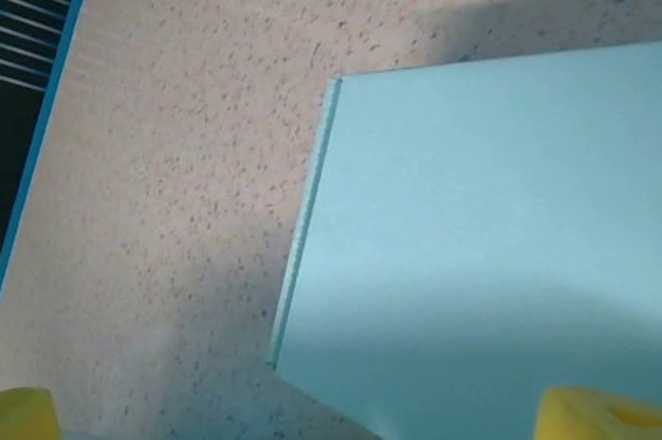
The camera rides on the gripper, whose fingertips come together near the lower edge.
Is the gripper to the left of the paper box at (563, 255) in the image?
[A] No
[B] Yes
B
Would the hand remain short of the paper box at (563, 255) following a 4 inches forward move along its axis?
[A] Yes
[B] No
B
